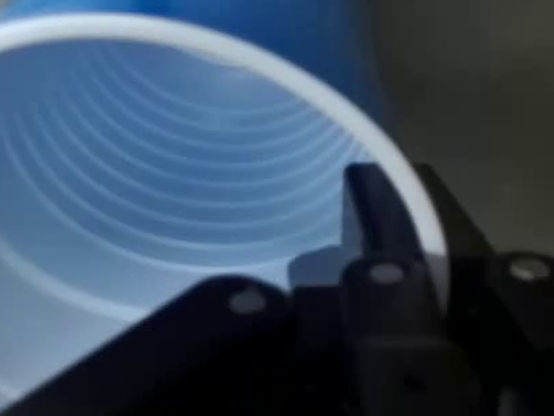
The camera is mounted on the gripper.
farther from lens, the point at column 184, row 366 or the point at column 210, row 15: point at column 210, row 15
depth to the point at column 27, row 324 (centimetres): 18
3D dist the point at column 29, row 292 to the point at column 174, row 206 (centimetres): 4
the point at column 508, row 229 depth (from camera) (centimetres): 30
the point at column 27, row 324 ↔ the point at column 304, row 335 distance (centimetres): 7
the point at column 29, row 292 z-depth (centimetres): 18
the point at column 508, row 229 / the point at column 184, row 366 distance (centimetres): 21
